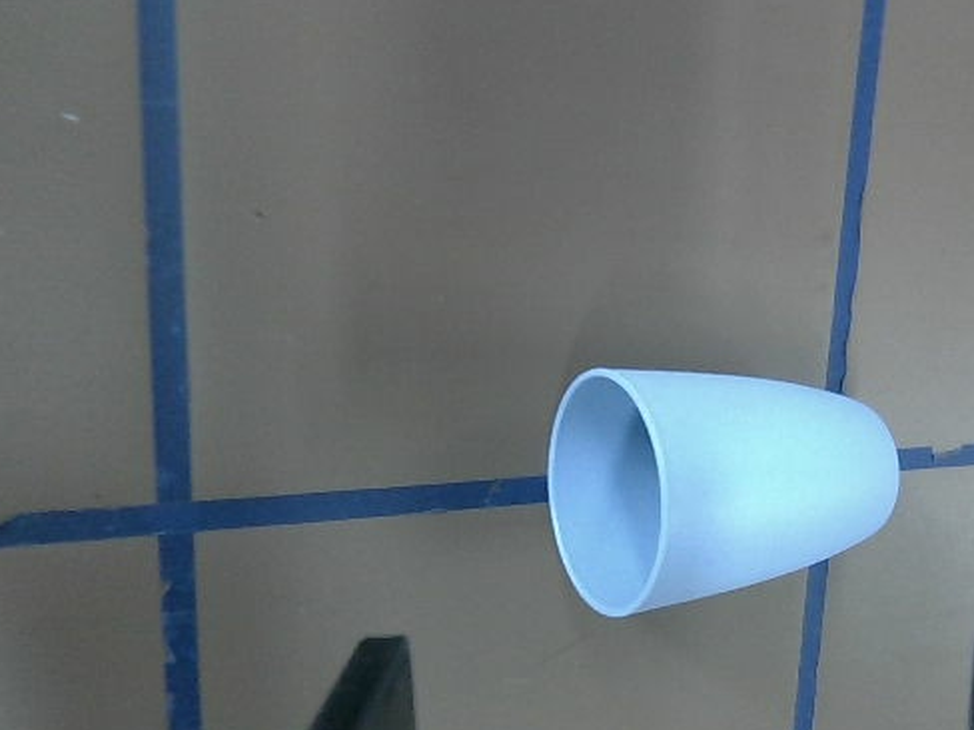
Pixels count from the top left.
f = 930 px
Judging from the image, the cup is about 0.119 meters long.
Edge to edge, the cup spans 0.068 meters.
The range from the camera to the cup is 0.268 meters.
